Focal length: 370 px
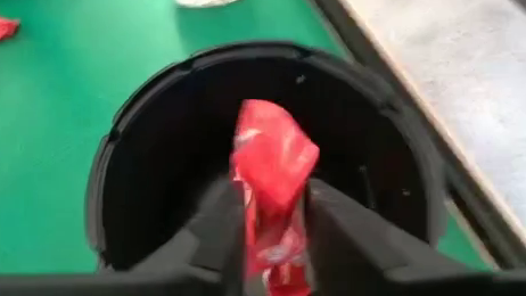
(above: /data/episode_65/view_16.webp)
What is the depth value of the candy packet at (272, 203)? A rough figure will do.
roughly 99 millimetres

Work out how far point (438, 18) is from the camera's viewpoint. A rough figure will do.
roughly 1503 millimetres

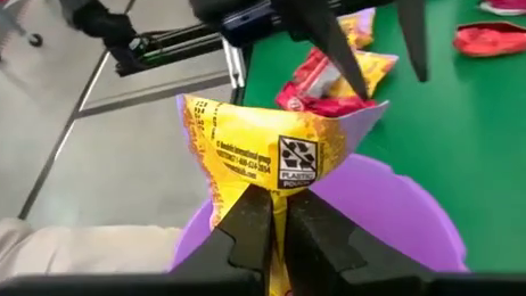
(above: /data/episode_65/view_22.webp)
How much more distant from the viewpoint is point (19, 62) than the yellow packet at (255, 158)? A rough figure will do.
roughly 2930 millimetres

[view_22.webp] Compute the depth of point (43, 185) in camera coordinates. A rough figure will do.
roughly 1848 millimetres

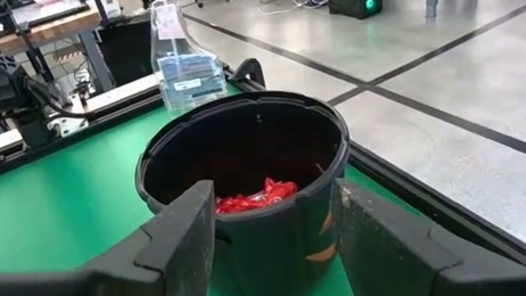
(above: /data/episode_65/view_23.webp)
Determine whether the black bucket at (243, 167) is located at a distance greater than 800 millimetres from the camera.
no

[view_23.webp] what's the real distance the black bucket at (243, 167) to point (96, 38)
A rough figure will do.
roughly 1985 millimetres

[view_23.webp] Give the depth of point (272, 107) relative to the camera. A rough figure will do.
roughly 374 millimetres

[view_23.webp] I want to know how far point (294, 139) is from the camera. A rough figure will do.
roughly 381 millimetres

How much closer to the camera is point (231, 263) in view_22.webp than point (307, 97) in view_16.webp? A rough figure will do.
189 millimetres

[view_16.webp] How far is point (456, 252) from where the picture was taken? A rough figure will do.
roughly 293 millimetres

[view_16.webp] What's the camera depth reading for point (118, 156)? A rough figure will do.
roughly 198 millimetres

